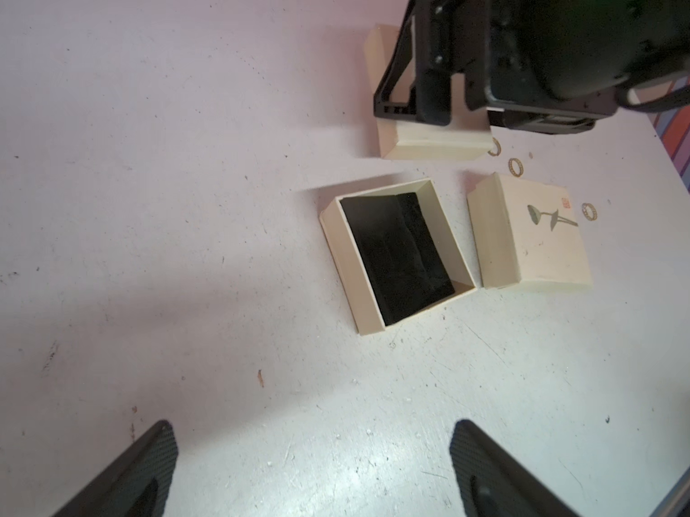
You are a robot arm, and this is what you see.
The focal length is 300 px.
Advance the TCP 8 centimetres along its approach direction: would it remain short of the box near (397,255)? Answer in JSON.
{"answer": true}
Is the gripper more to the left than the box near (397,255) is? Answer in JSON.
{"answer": true}
